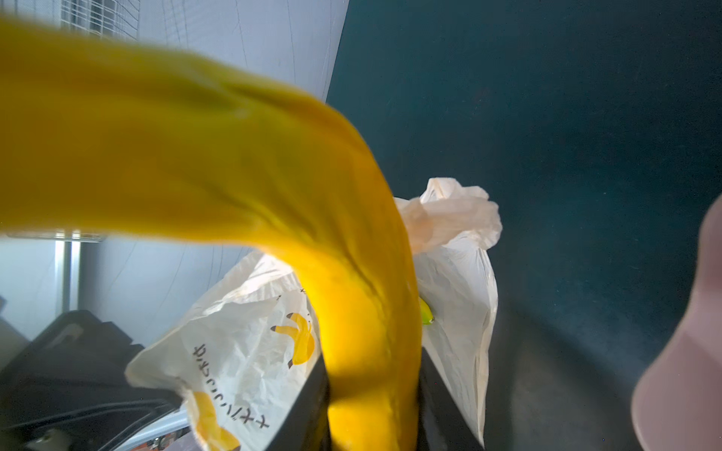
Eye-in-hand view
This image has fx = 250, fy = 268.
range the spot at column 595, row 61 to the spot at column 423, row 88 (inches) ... 7.1
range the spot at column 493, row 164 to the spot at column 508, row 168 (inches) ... 0.6
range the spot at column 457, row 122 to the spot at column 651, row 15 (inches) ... 5.8
